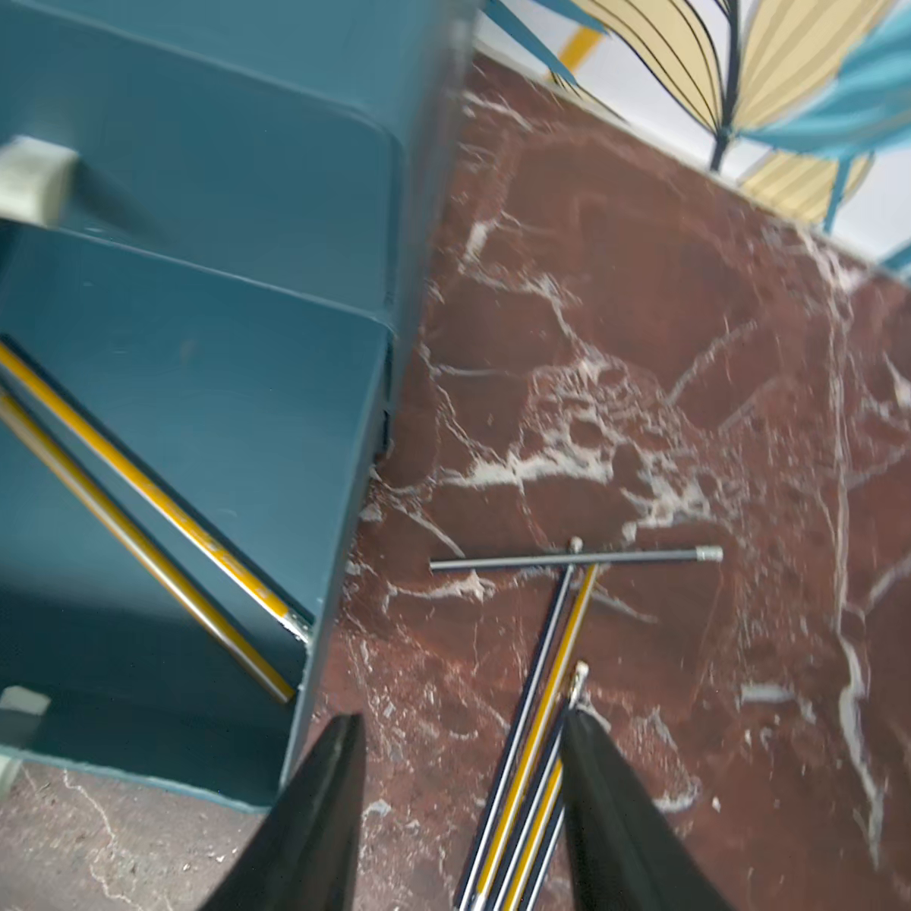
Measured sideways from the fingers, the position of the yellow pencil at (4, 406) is 7.6 in left.
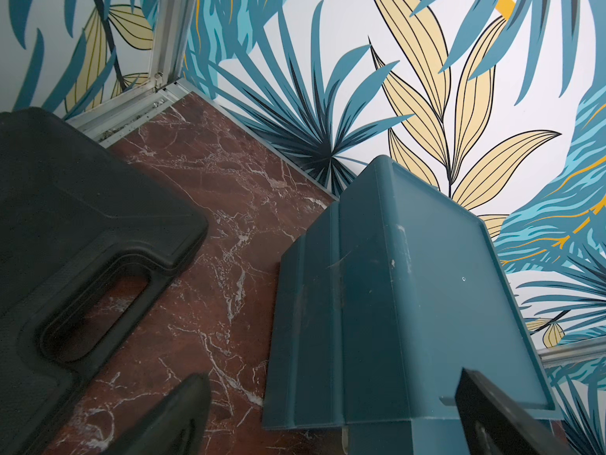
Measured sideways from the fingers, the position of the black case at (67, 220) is 8.7 in left.
